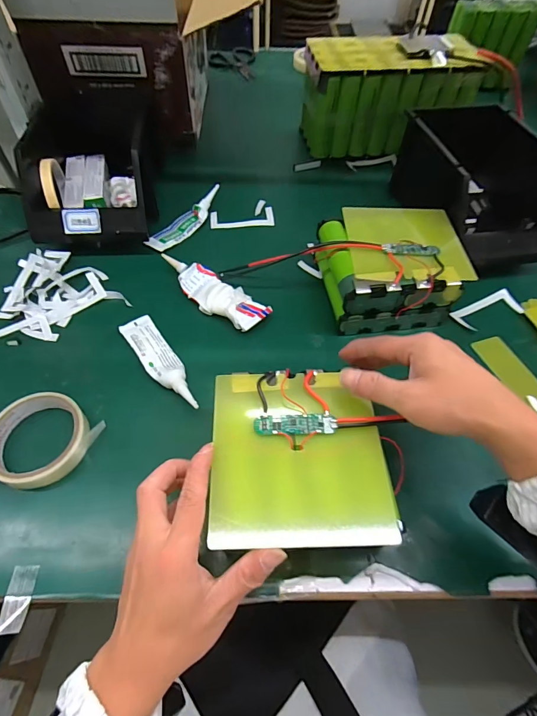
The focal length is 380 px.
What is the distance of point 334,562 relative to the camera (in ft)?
1.047

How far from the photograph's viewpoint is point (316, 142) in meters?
0.676

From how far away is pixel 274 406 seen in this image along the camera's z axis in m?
0.318

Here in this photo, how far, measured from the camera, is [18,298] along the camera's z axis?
0.474 metres

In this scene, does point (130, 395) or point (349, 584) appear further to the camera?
point (130, 395)

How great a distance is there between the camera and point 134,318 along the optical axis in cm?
46.3

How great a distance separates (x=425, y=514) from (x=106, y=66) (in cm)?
76.7

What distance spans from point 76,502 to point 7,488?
69 millimetres

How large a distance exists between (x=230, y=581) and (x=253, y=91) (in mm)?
984

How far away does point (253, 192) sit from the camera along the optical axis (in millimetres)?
636

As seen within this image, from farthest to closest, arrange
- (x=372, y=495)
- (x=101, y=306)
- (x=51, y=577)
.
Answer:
(x=101, y=306) → (x=51, y=577) → (x=372, y=495)

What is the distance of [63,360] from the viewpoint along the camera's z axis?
0.433 metres

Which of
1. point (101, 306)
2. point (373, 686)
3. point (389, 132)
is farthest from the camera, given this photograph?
point (389, 132)

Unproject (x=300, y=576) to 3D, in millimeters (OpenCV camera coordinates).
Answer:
(27, 184, 314)

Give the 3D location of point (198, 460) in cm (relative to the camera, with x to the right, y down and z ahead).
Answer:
(-5.4, 7.8, 28.4)

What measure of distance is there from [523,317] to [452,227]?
0.145 metres

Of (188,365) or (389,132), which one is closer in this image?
(188,365)

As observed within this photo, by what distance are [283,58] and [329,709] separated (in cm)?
124.7

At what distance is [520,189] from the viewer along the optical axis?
535 millimetres

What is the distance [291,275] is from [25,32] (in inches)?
21.45

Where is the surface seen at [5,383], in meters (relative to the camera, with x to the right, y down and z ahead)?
(-0.295, 0.028, 0.413)

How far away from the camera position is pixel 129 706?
22.4 centimetres

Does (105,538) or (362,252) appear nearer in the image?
(105,538)
